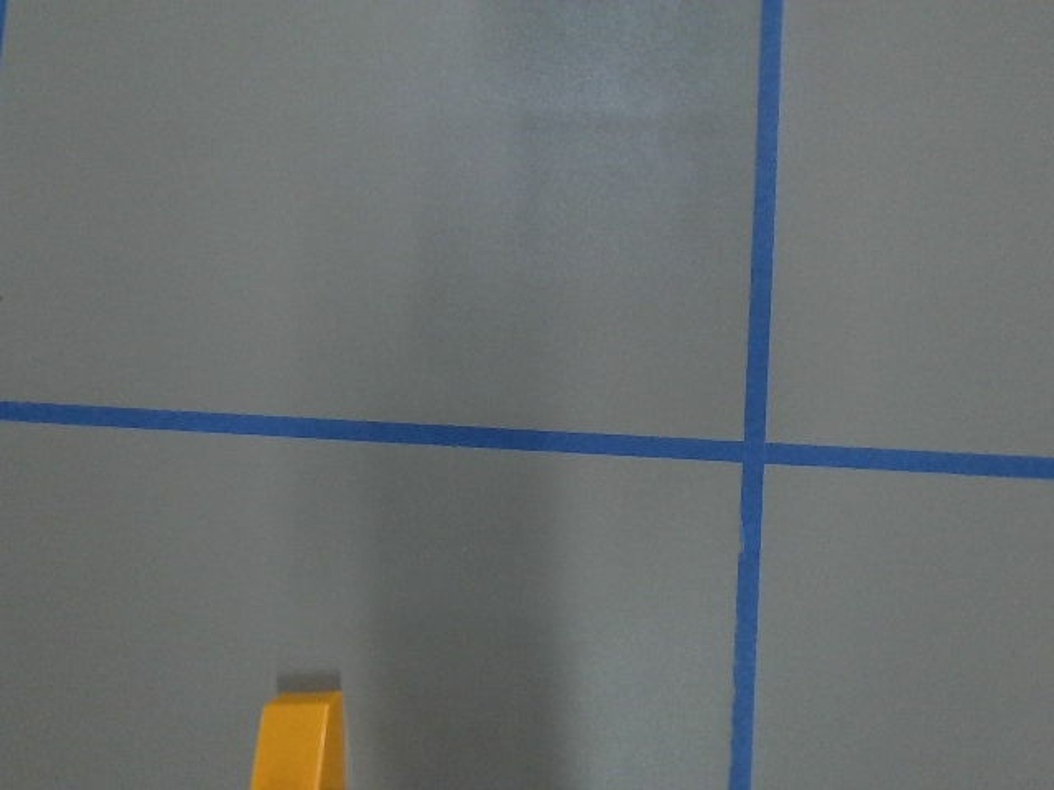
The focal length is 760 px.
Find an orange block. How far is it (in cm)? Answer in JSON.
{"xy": [302, 724], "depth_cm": 33.9}
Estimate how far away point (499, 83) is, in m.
0.374
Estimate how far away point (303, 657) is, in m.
0.365
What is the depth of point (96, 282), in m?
0.384
